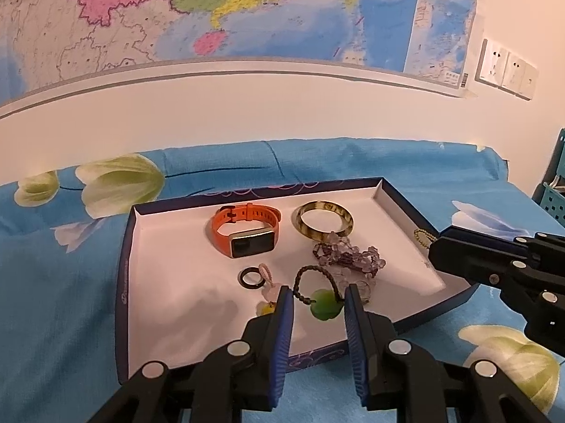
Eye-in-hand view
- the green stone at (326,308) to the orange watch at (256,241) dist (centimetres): 14
